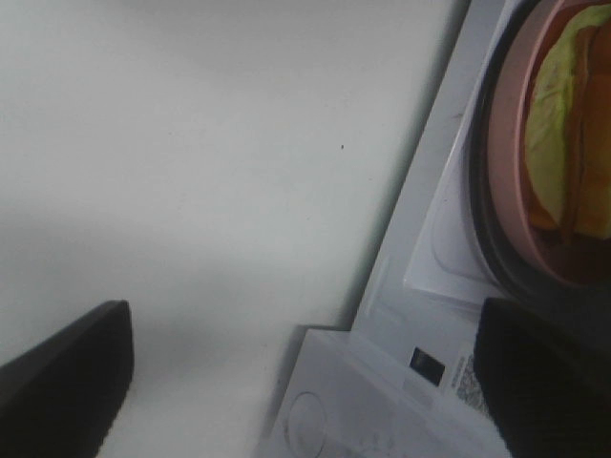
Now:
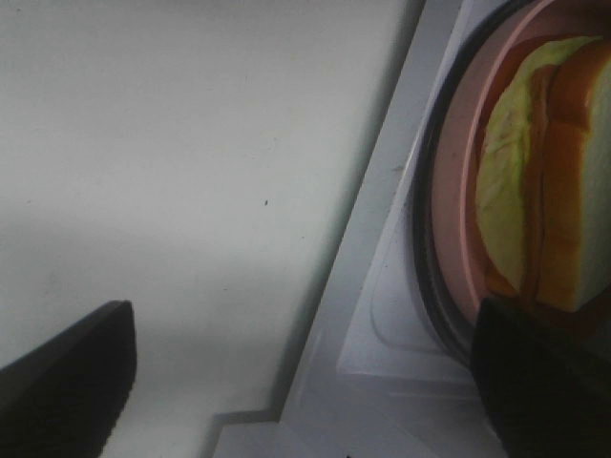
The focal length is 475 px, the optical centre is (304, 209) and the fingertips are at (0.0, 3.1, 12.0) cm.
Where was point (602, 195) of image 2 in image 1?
out of view
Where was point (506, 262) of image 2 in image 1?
[548, 198]
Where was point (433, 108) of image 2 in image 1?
[490, 62]
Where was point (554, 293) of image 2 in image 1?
[589, 224]
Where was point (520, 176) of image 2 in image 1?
[563, 122]
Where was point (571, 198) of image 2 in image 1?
[609, 140]
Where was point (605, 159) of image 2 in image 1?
out of view
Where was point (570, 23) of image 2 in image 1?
out of view
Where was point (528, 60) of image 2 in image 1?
[573, 21]
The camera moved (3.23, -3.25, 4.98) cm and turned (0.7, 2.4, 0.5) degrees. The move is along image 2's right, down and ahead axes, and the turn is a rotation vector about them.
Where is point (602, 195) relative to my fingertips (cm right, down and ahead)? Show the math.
Same point in image 1: out of view, so can't triangulate
Depth by eye: about 24.3 cm
Right of the camera: about 15.0 cm
Down from the camera: about -0.7 cm
From the fingertips = (right, down, depth) - fingertips = (15.0, -0.7, 24.3) - (0.0, 3.1, 12.0) = (15.0, -3.8, 12.3) cm
Between the fingers? no
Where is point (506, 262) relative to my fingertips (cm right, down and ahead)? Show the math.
Same point in image 1: (548, 198)
Lens distortion: small
Without the rotation = (548, 198) rotated by (-0.7, -2.4, -0.5) degrees = (523, 202)
Shift in y = 202 - 262 = -60 px
Pixels from centre = 202 - 209 = -7 px
Depth = (focal length * move down - pixels from centre * move ahead) / shift = (475 * (-3.25) - (-7) * 4.98) / (-60) = (-1543.75 - (-34.86)) / (-60) = -1508.89 / (-60) = 25.1 cm
Right of the camera = (x - centre x) * depth / focal length = (506 - 304) * 25.1 / 475 = 10.7 cm
Down from the camera = (y - centre y) * depth / focal length = (262 - 209) * 25.1 / 475 = 2.8 cm
From the fingertips = (right, down, depth) - fingertips = (10.7, 2.8, 25.1) - (0.0, 3.1, 12.0) = (10.7, -0.3, 13.1) cm
Between the fingers? no
